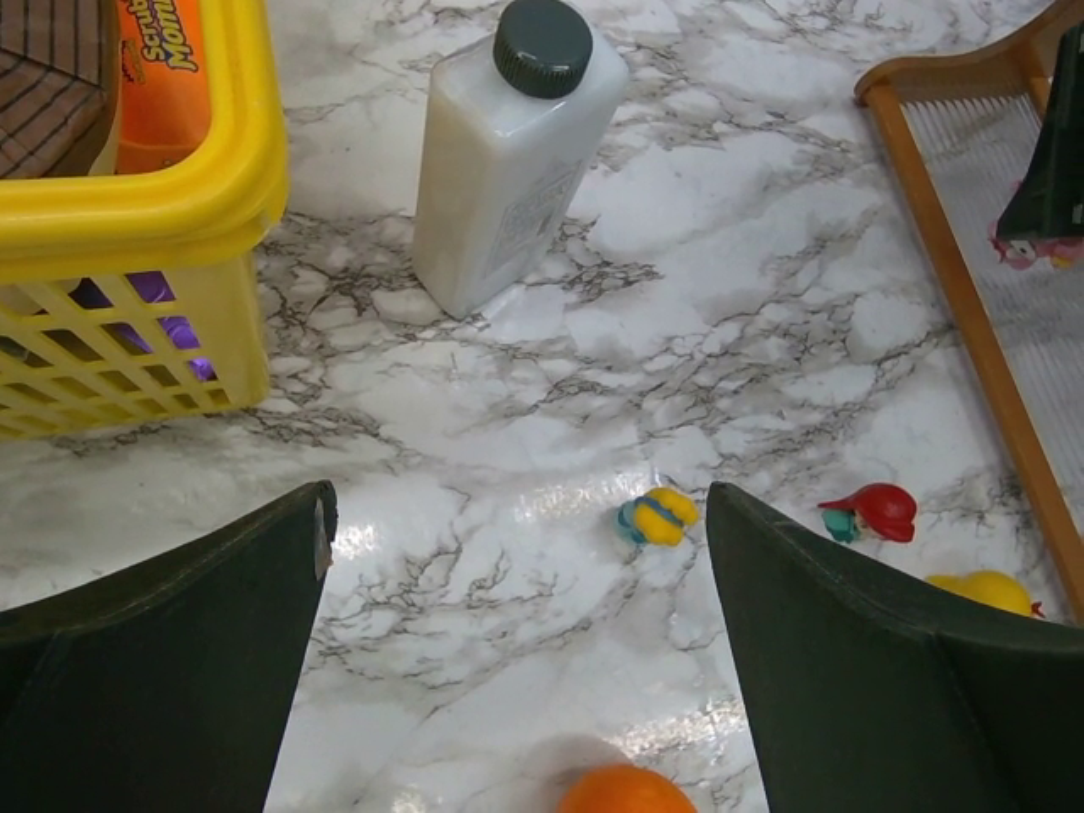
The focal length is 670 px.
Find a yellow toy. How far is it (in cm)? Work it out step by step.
Position in the image: (656, 517)
Endpoints: (656, 488), (656, 544)
Apparent size = 544 - 488 = 56 px
True size ≈ 2.9 cm
Distance from the camera = focal length × true size / apparent size = 670 × 2.9 / 56 = 34.7 cm
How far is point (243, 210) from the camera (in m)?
0.136
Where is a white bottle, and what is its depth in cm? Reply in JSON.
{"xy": [525, 100], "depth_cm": 24.6}
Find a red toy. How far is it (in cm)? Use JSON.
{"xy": [883, 507], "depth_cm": 37.7}
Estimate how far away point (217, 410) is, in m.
0.332
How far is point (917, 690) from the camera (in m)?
0.066
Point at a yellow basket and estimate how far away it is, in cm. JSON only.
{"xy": [187, 221], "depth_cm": 12.8}
